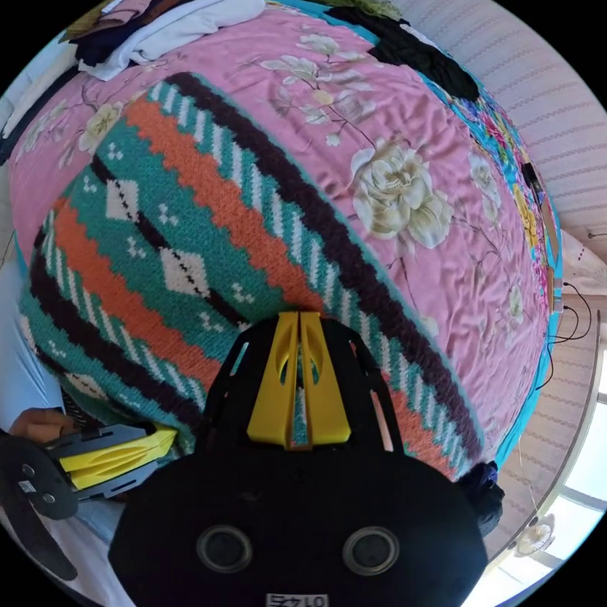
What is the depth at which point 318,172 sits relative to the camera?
21.5 cm

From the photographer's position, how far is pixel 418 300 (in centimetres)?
23.7

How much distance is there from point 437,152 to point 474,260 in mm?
203

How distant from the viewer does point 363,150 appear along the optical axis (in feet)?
0.756

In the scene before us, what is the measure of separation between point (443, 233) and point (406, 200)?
79 mm

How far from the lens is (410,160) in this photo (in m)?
0.247

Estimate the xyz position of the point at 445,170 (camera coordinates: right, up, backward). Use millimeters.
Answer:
(246, 235, -263)

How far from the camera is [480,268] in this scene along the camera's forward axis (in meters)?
0.282

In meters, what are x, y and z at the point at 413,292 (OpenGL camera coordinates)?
(0.137, 0.014, -0.235)

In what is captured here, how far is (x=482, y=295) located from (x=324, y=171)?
1.101 feet

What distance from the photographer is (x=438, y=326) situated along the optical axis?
0.819ft

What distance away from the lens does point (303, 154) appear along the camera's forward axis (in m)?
0.212

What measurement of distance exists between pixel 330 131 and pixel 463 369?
1.365 ft

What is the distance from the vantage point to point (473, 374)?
0.922ft

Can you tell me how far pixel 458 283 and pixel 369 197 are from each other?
18.9 cm

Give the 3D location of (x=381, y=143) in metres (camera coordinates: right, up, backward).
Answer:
(0.115, 0.237, -0.237)

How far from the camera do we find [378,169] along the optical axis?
23.5 centimetres

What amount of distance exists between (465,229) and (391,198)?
16.4 centimetres
